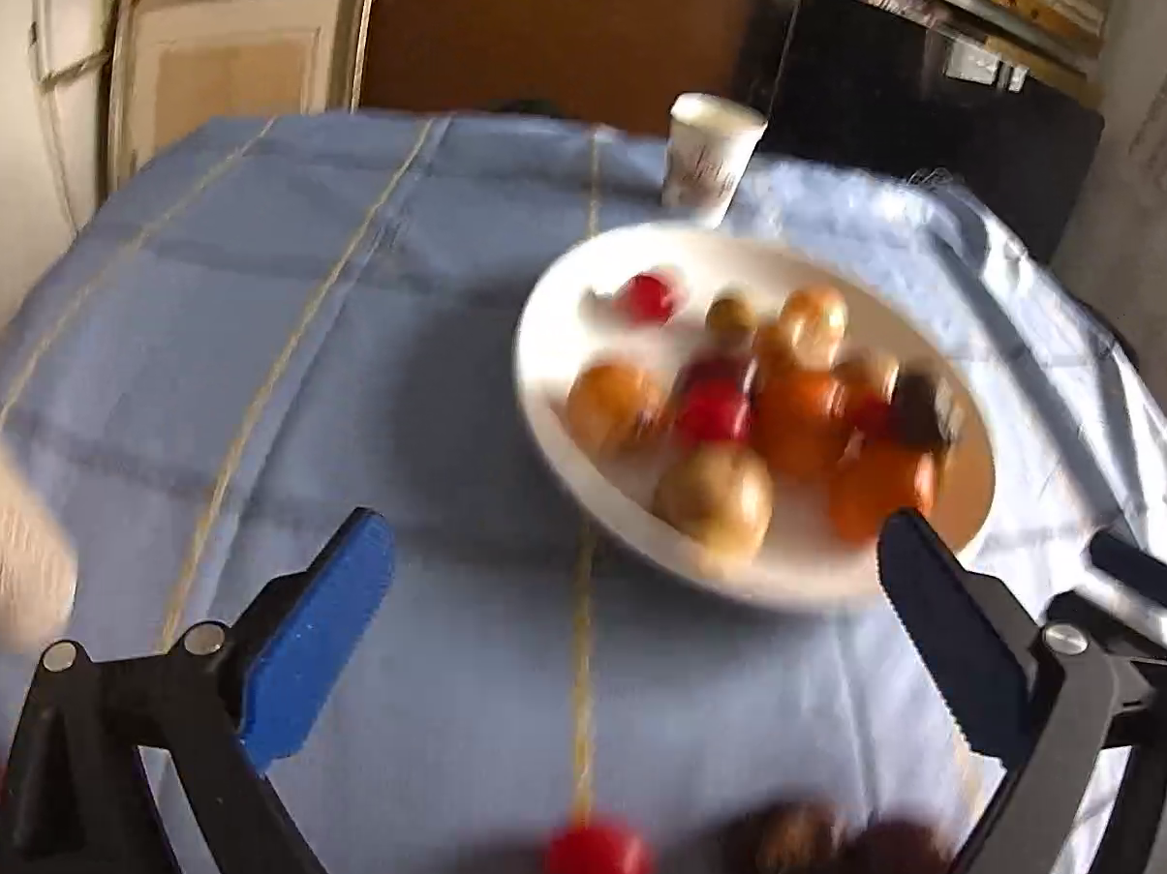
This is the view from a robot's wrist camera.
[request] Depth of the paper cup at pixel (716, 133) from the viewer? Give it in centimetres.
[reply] Approximately 40.9cm.
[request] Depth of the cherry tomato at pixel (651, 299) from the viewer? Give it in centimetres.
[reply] Approximately 32.9cm.
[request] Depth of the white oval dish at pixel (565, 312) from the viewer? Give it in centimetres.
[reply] Approximately 29.6cm.
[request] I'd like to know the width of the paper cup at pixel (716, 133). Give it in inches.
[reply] Approximately 2.4in.
